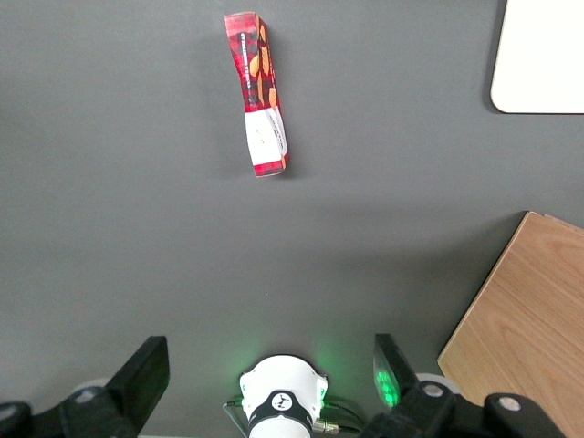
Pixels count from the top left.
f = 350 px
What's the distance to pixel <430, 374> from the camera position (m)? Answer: 0.748 m
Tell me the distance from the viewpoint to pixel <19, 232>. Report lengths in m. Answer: 0.661 m
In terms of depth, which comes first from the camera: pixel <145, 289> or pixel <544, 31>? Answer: pixel <544, 31>
